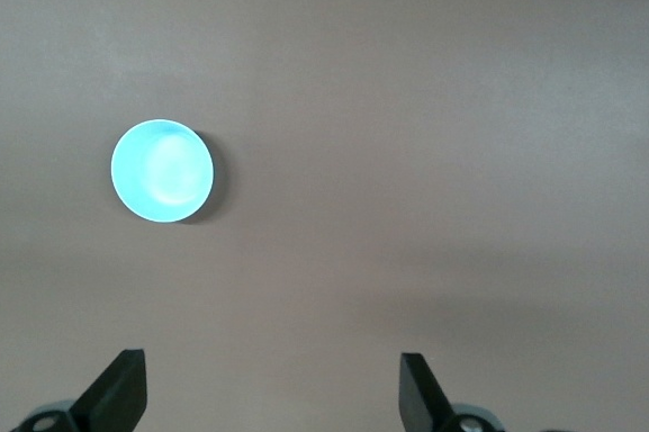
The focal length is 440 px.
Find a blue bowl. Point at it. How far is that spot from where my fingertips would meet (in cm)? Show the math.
Where the fingertips would meet: pixel (276, 362), depth ≈ 16.4 cm
Blue bowl: pixel (162, 171), depth ≈ 54.3 cm
Ahead = object depth - fingertip depth = 54.3 - 16.4 = 37.9 cm
Right of the fingertips ≈ -16.8 cm
Down from the fingertips ≈ -10.1 cm
Total distance = √(ahead² + right² + down²) = √(37.9² + (-16.8)² + (-10.1)²) = 42.7 cm
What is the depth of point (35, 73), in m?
0.531
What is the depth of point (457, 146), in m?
0.538
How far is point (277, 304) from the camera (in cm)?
57.1
